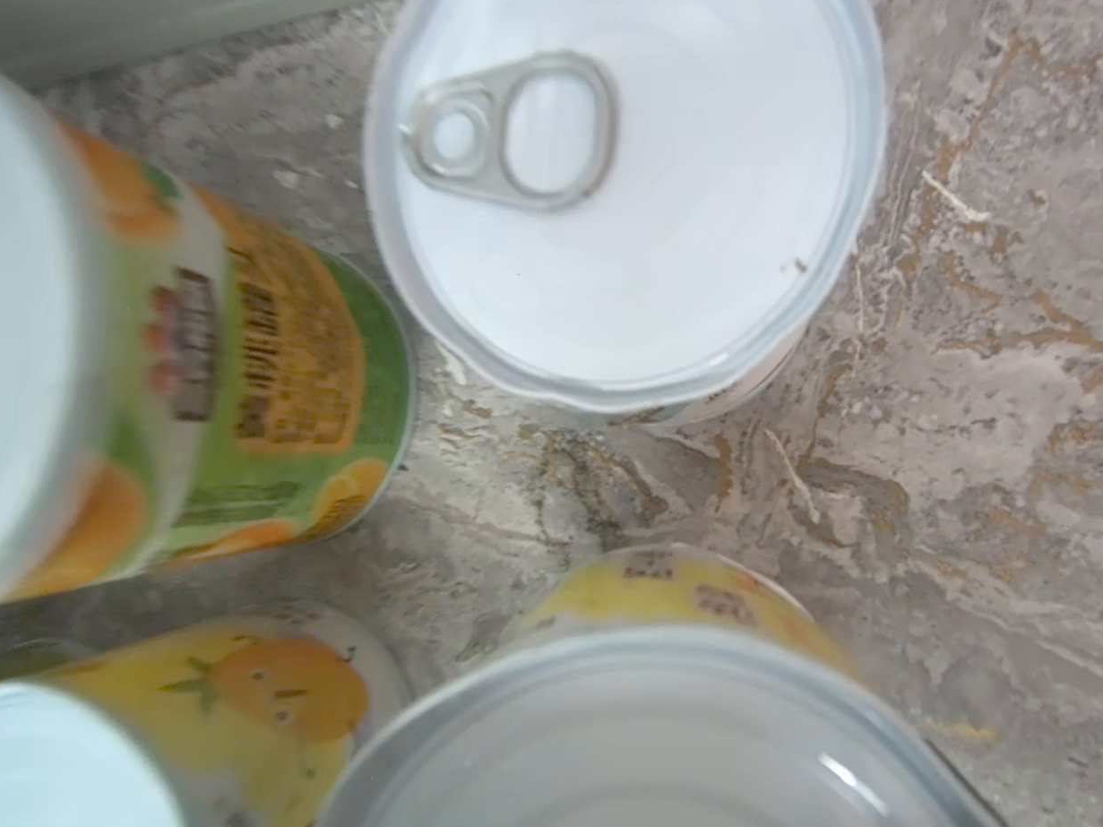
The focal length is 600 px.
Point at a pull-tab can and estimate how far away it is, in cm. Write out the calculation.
Position in the image: (623, 160)
Opposite edges: (362, 166), (884, 166)
Size in the image = 884 - 362 = 522 px
Real size ~ 7.6 cm
Distance from the camera = focal length * real size / size in the image = 600 * 7.6 / 522 = 8.7 cm
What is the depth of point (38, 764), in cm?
9.9
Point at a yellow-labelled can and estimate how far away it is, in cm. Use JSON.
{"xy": [676, 819], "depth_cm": 6.0}
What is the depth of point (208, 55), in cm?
16.8
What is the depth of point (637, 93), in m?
0.09
